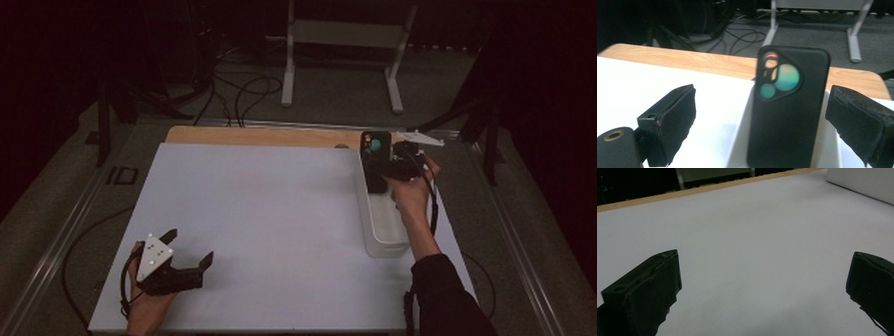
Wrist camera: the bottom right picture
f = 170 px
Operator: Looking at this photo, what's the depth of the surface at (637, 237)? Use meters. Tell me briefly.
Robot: From where the picture was taken, the surface at (637, 237) is about 0.27m away.
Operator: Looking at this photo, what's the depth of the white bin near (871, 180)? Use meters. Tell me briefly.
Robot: From where the picture was taken, the white bin near (871, 180) is about 0.36m away.
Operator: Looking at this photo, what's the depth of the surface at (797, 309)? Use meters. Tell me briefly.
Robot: From where the picture was taken, the surface at (797, 309) is about 0.17m away.
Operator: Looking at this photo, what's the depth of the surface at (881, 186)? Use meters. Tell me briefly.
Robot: From where the picture was taken, the surface at (881, 186) is about 0.35m away.
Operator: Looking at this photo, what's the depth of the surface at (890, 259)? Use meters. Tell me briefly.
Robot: From where the picture was taken, the surface at (890, 259) is about 0.22m away.
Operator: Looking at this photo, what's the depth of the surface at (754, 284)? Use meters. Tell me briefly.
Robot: From where the picture was taken, the surface at (754, 284) is about 0.20m away.
